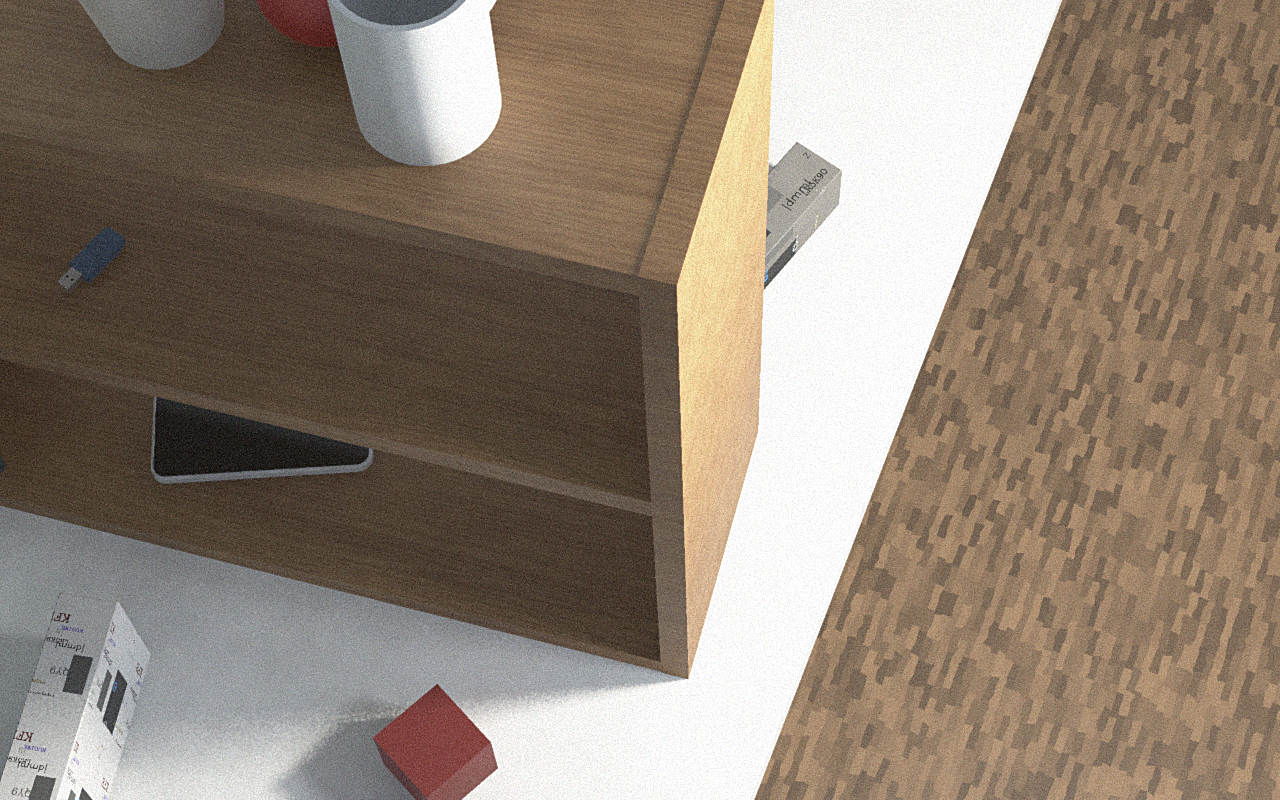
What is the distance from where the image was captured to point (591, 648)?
56.89 inches

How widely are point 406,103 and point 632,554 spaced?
53.3 cm

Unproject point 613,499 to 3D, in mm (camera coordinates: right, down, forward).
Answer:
(-14, 53, 1229)

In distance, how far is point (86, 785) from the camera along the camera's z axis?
137.5 cm

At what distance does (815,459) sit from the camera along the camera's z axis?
4.957 feet

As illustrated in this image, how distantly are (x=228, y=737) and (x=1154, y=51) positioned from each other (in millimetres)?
1564

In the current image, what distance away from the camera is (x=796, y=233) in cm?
155.5

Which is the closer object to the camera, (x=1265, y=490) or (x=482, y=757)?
(x=482, y=757)

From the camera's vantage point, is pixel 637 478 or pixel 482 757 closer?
pixel 637 478

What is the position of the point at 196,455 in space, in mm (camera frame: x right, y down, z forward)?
(-286, 36, 1496)

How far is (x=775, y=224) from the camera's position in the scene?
154.0cm

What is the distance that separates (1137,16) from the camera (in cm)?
263.7

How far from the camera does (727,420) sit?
132.3 cm

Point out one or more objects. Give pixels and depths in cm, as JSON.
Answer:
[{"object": "plug", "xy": [92, 259], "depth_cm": 128.5}]

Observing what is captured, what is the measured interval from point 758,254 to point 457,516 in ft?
1.01

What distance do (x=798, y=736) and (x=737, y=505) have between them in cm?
81.5

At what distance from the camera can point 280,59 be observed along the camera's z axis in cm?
106.4

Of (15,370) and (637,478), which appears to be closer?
(637,478)
